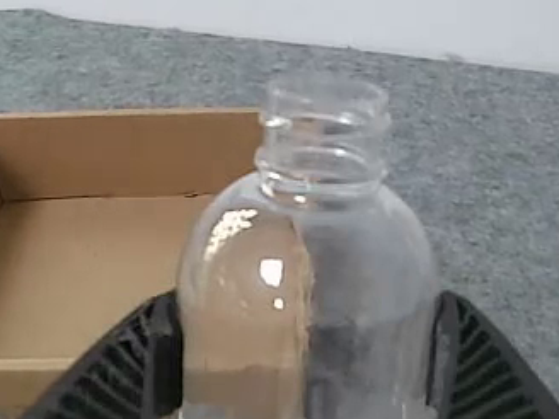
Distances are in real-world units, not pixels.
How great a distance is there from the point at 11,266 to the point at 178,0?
0.929 ft

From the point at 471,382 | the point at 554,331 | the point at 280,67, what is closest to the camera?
the point at 471,382

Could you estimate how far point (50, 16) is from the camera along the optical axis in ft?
2.028

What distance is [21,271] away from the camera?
0.386 meters

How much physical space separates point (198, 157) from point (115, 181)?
0.048m

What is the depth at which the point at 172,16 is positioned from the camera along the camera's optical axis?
603 millimetres

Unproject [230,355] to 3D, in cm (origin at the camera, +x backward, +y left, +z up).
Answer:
(-11.7, 0.7, -2.2)

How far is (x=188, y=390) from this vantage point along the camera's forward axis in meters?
0.122

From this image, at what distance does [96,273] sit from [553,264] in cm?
23.5

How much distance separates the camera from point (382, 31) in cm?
56.5

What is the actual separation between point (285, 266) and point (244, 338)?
0.040 feet

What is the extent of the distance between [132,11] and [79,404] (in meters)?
0.547

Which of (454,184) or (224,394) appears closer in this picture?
(224,394)

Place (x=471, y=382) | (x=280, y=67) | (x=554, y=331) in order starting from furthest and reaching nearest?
(x=280, y=67), (x=554, y=331), (x=471, y=382)

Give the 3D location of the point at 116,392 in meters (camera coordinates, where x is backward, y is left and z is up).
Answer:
(-0.106, 0.021, -0.024)

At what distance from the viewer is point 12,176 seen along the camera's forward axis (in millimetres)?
417

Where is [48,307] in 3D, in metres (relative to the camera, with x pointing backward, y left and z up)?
(-0.367, 0.106, -0.045)

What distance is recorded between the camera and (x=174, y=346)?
0.119 meters

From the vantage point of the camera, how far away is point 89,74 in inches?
21.83

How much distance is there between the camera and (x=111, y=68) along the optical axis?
55.7cm

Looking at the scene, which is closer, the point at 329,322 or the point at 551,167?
the point at 329,322

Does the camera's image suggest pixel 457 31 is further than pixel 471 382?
Yes

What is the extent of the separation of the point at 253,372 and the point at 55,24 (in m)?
0.543
